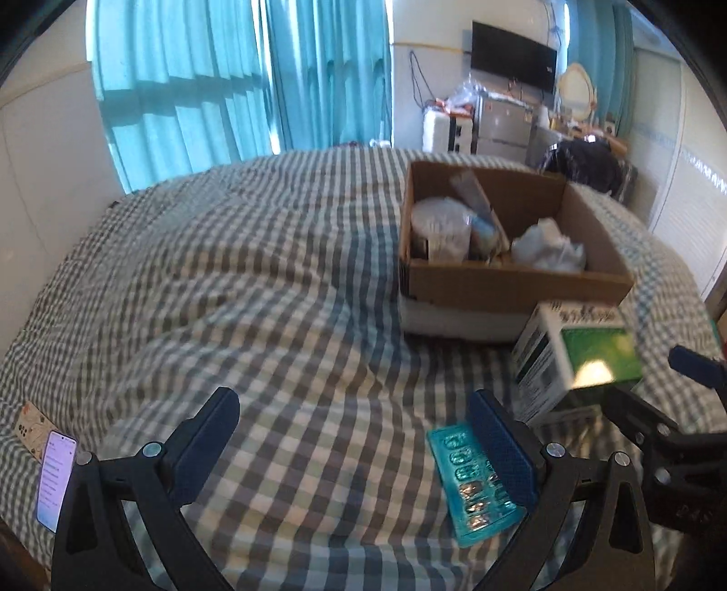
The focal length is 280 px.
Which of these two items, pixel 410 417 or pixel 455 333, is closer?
pixel 410 417

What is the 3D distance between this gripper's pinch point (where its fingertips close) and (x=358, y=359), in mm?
93

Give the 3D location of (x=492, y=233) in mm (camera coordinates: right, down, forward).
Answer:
(143, -79, 253)

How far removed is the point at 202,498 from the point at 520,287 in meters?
0.237

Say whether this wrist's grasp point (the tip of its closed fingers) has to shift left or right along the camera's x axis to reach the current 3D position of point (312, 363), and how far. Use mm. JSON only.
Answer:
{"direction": "left", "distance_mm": 29}

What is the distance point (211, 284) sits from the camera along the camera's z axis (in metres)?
0.257

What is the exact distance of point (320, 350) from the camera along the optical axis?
21.7cm

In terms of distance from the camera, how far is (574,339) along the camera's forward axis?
15.4 centimetres

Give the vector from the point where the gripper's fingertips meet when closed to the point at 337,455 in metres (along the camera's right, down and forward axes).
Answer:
(-0.009, 0.050, 0.019)

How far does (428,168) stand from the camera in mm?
292

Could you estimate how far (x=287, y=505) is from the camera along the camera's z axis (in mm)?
115

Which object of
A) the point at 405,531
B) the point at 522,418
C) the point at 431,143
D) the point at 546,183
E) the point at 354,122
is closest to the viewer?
the point at 405,531

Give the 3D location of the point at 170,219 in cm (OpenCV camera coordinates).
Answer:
(-28.3, -14.3, 35.1)

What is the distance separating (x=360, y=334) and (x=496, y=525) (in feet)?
0.672

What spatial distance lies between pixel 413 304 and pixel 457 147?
1.734 meters

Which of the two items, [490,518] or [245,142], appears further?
[245,142]

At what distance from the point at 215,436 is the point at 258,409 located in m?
0.075

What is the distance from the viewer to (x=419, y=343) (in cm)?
26.0

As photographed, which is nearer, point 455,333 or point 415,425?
point 415,425

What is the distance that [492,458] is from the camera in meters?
0.082

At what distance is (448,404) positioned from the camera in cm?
21.9

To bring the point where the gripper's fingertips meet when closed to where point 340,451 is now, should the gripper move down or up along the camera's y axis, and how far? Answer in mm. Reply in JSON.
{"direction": "down", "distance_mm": 49}

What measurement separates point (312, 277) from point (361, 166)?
30.4 cm

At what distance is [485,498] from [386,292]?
221 millimetres

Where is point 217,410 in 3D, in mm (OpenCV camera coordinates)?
(-49, 36, 89)

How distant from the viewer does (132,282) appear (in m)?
0.273

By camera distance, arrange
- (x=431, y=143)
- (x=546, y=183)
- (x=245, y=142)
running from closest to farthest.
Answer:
(x=546, y=183), (x=245, y=142), (x=431, y=143)
